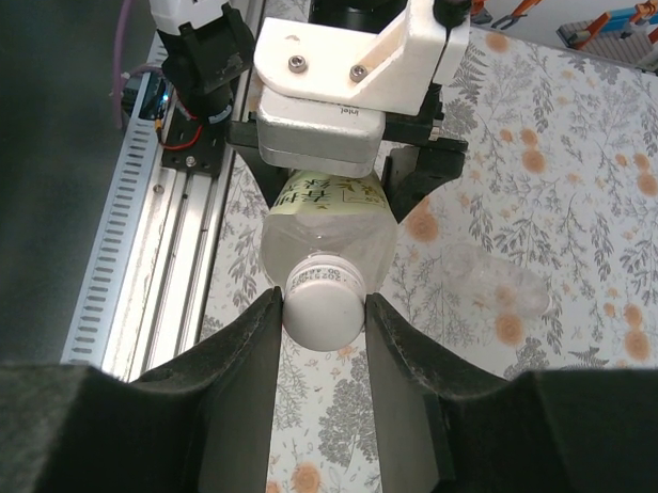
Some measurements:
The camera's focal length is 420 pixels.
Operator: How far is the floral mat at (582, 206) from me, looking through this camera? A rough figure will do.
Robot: around 624 mm
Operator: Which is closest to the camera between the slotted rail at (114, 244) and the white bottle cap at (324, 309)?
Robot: the white bottle cap
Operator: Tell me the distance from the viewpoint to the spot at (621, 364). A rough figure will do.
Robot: around 559 mm
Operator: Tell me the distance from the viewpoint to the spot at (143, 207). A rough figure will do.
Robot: around 492 mm
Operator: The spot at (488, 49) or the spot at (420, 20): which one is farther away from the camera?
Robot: the spot at (488, 49)
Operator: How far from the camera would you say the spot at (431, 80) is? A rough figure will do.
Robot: around 123 mm
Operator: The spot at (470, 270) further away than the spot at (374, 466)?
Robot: yes
